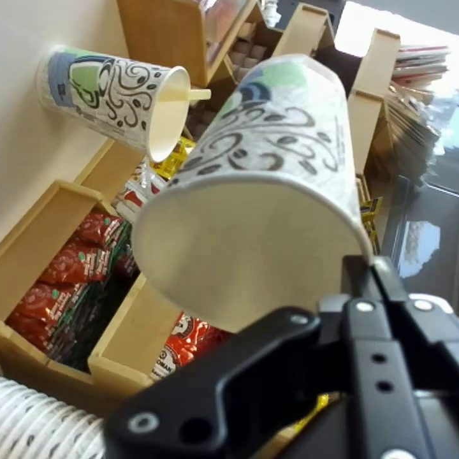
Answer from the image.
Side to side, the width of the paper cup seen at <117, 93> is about 7 cm.
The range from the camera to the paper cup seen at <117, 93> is 39 cm.
